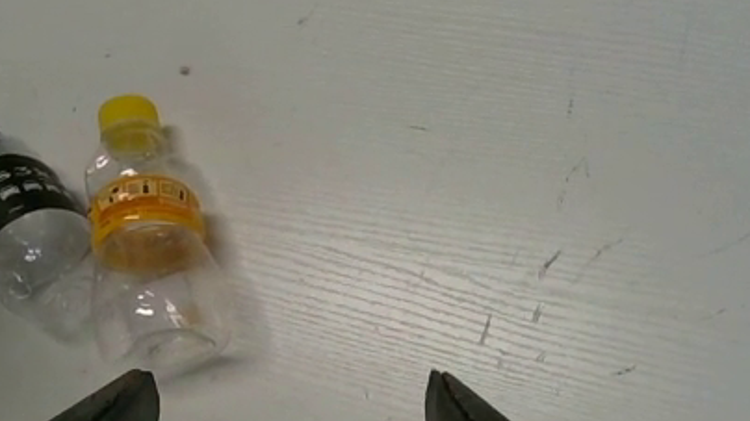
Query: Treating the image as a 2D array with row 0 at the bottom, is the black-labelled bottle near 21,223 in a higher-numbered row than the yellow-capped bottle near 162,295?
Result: Yes.
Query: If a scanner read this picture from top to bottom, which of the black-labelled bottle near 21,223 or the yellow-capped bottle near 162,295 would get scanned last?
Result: The yellow-capped bottle.
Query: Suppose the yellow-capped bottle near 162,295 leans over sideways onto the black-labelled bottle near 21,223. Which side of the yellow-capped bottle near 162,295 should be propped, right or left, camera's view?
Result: Left.
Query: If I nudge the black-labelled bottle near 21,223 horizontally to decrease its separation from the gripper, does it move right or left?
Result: Right.
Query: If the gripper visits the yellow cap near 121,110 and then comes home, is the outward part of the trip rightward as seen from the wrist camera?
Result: No.
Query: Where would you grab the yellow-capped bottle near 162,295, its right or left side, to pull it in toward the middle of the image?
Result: Right.
